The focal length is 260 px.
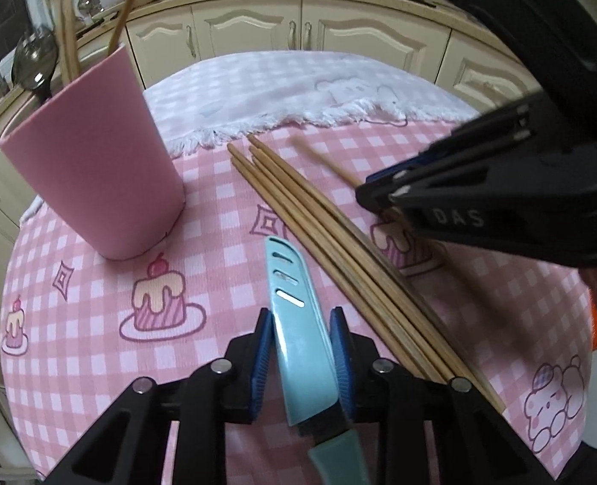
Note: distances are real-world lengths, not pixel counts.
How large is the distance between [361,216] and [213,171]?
10.7 cm

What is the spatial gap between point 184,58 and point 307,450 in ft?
3.801

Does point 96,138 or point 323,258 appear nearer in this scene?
point 96,138

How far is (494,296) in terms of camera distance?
0.428 feet

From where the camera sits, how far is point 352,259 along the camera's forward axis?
5.44 inches

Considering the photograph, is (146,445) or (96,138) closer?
(146,445)

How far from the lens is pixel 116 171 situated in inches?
3.88

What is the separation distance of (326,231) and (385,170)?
0.162ft

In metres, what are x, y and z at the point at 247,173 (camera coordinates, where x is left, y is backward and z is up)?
(0.034, -0.172, 0.047)

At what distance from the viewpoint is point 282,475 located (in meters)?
0.086

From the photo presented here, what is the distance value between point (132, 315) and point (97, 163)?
0.085 metres

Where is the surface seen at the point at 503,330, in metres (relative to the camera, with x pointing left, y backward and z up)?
(-0.127, -0.119, -0.053)

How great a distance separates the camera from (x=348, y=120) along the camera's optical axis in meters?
0.205

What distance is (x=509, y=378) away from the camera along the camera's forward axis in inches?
4.08

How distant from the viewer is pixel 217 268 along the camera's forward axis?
140 mm

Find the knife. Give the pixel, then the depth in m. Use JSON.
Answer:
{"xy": [297, 328], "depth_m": 0.118}

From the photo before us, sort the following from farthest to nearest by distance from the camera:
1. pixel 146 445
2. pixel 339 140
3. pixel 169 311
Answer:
1. pixel 339 140
2. pixel 169 311
3. pixel 146 445

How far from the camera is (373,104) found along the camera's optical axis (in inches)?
8.16
